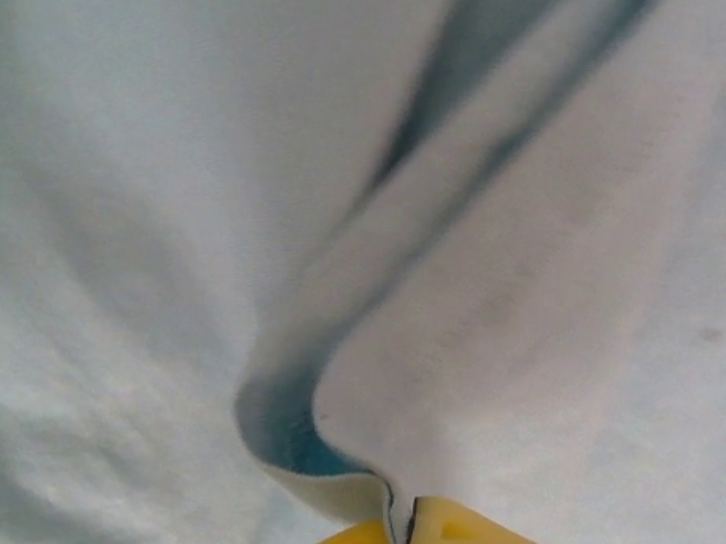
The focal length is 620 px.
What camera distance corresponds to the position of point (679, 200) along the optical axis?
0.352 feet

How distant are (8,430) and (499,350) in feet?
0.311

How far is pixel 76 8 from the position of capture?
0.308 ft

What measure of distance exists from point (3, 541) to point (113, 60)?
0.335 feet

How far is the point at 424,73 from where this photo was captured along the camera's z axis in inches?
3.87

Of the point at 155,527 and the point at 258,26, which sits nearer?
the point at 258,26

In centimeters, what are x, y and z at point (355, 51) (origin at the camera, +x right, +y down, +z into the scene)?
(-0.1, -3.4, 9.7)

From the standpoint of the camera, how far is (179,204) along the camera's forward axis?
10.5 cm

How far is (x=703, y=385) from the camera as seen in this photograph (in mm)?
122

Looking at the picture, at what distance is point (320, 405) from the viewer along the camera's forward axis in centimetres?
11.6

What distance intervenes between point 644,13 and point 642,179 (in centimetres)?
2.6

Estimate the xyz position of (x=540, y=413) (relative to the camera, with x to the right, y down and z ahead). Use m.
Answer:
(0.036, 0.029, 0.123)

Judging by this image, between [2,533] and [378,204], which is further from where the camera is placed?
[2,533]

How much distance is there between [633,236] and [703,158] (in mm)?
17

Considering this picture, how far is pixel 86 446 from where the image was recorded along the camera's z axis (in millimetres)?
122

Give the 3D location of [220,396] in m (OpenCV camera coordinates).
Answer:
(-0.027, 0.024, 0.119)

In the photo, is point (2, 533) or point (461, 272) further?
point (2, 533)

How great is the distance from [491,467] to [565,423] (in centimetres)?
1.8

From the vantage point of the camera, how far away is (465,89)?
0.099 m

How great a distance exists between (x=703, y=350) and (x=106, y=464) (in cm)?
12.1

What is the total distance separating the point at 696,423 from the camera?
12.6 centimetres
